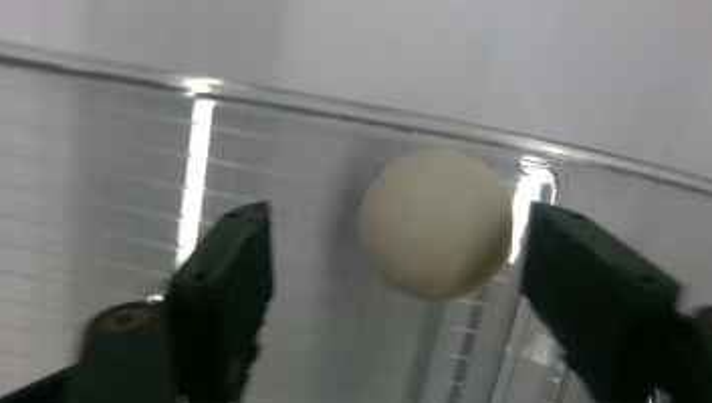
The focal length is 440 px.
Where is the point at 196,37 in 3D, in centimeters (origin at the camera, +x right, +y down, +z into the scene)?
(-5.1, -5.3, 14.2)

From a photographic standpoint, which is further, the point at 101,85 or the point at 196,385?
the point at 101,85

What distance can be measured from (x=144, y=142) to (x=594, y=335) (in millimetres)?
142

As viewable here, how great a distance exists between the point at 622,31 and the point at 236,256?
0.437 ft

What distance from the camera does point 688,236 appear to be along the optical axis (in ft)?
0.483

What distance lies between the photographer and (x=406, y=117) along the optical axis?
0.470ft

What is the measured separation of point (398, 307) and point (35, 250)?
13.4cm

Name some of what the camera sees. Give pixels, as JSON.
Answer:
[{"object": "cream ball", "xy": [434, 224]}]

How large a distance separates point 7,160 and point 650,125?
21.8 cm

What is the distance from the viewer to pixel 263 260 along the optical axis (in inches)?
3.75

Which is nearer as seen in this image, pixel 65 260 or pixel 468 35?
pixel 468 35

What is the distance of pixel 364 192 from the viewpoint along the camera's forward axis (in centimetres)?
14.8

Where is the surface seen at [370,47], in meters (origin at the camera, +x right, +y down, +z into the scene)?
(0.005, -0.049, 0.139)

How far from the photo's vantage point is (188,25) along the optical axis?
0.141 metres

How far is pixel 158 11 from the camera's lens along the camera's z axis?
0.140 m

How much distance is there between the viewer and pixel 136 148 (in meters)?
0.150

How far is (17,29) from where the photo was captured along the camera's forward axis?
0.474 ft
